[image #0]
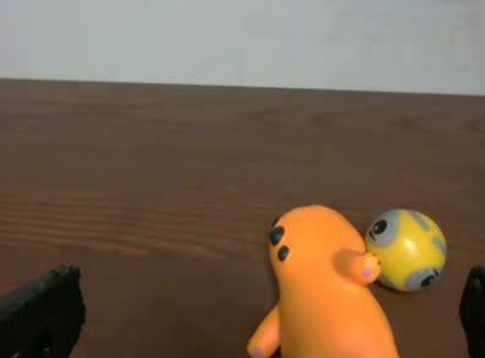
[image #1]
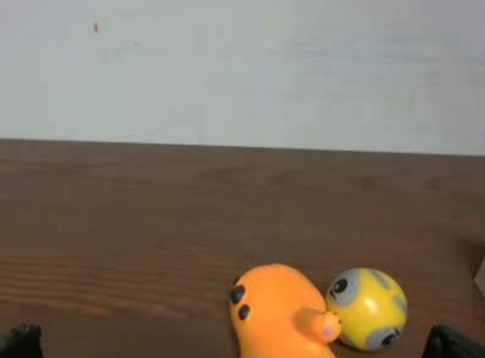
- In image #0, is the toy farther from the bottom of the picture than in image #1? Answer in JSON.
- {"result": "yes"}
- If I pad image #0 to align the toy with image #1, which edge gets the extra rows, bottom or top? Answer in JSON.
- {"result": "top"}
